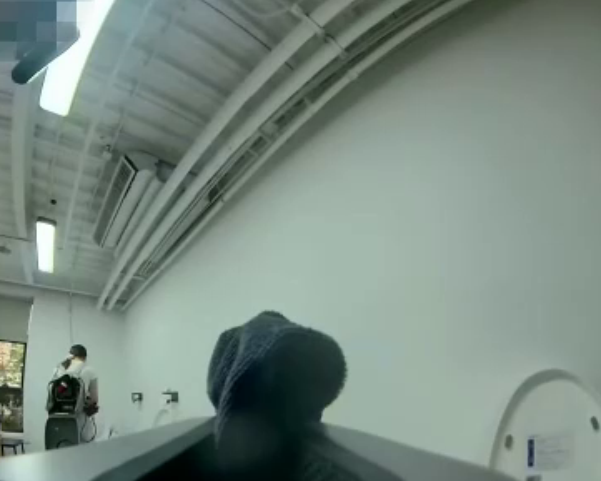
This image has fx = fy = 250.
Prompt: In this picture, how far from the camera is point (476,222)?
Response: 863 millimetres

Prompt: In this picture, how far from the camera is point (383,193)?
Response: 1150 millimetres

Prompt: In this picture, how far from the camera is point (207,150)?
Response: 1737 millimetres

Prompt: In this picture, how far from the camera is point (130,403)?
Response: 2374 millimetres

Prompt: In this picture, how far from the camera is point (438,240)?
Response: 931 millimetres

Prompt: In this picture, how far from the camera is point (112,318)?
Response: 3162 millimetres

